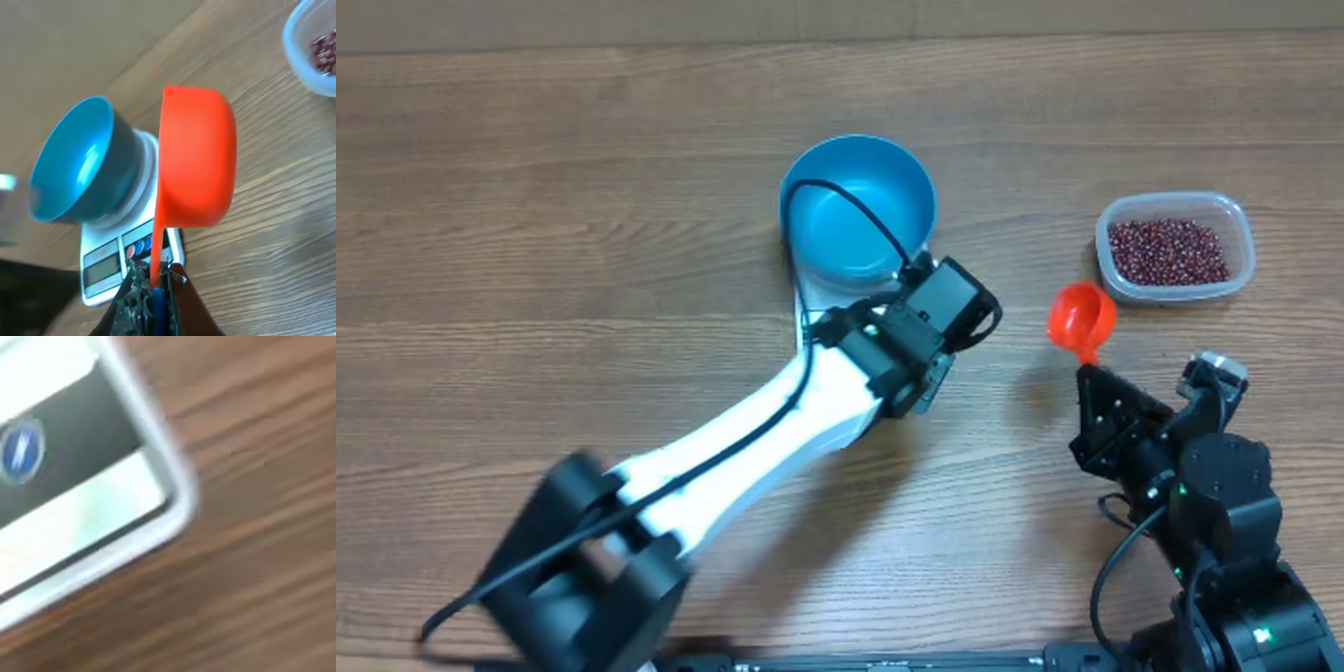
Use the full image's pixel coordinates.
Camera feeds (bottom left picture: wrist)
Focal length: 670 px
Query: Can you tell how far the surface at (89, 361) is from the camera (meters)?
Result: I'd say 0.17 m.
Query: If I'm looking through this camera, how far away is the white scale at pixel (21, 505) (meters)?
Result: The white scale at pixel (21, 505) sits about 0.17 m away.
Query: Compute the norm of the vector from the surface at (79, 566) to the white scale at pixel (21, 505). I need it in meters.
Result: Around 0.02 m, point to point.
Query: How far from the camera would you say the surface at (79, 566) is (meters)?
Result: I'd say 0.17 m.
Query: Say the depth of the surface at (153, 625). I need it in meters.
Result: Around 0.19 m.
